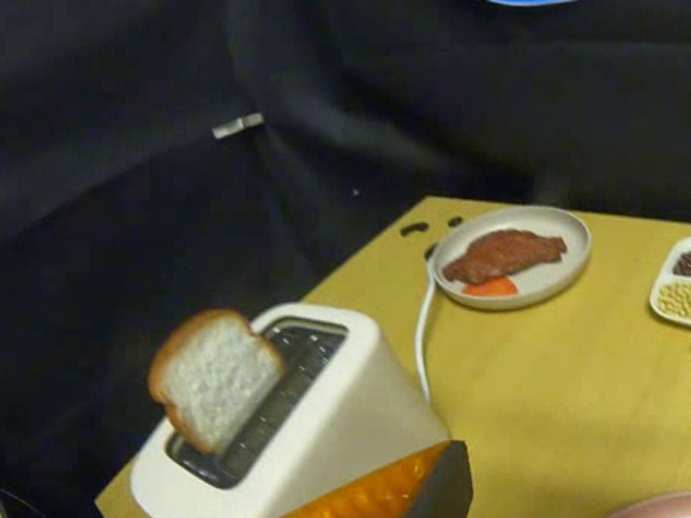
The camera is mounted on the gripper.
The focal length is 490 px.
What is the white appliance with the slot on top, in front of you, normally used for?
It is normally used for browning slices of bread with heat.
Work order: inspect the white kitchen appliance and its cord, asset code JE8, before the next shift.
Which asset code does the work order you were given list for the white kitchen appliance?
JE8
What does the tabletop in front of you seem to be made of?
Wood or wood-look laminate
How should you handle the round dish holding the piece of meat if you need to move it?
Grip it firmly by the rim and keep it level so the food doesn't slide off.
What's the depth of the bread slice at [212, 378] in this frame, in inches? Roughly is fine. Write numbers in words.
twelve inches
